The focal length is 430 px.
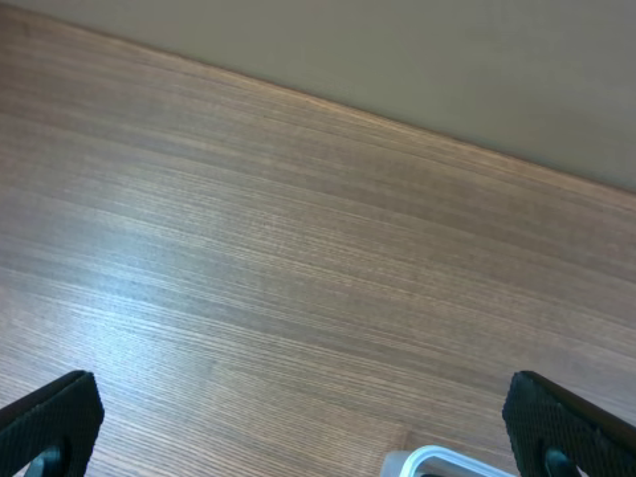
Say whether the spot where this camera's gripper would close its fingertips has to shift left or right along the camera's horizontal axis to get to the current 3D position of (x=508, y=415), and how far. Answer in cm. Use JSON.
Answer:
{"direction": "right", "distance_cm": 4.6}

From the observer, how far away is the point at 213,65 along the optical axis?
18.41 inches

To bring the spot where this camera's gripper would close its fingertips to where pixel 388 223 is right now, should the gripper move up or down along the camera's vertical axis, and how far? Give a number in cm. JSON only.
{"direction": "up", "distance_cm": 4.8}

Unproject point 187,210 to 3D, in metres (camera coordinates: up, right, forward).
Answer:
(0.027, -0.123, 0.402)

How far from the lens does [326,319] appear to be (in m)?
0.373

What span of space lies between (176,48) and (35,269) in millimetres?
269

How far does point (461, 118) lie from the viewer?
1.401 feet

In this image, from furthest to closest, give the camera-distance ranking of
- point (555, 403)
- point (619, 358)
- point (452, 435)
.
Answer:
point (619, 358), point (452, 435), point (555, 403)

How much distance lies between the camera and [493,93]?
0.386 metres

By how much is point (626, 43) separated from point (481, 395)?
11.29 inches

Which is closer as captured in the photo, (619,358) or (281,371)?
(281,371)

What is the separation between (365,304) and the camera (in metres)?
0.380

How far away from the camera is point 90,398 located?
91 millimetres

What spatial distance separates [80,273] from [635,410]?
489mm

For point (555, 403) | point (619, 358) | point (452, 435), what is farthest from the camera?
point (619, 358)

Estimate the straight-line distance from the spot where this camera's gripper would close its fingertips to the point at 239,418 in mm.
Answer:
272

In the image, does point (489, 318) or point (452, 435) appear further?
point (489, 318)

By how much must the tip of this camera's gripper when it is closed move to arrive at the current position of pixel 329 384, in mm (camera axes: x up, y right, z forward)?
(-86, 12, 257)

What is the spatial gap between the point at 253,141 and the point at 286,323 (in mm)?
188

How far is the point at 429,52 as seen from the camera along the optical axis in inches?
14.51

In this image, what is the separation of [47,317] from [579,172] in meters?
0.523

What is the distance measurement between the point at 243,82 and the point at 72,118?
0.179 meters

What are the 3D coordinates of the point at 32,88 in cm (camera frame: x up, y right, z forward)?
(15.9, -30.1, 44.2)

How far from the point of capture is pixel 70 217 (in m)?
0.391

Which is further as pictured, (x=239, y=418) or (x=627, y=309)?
(x=627, y=309)

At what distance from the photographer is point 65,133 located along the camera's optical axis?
424mm

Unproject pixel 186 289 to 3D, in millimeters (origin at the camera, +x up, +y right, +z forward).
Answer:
(-45, -116, 374)
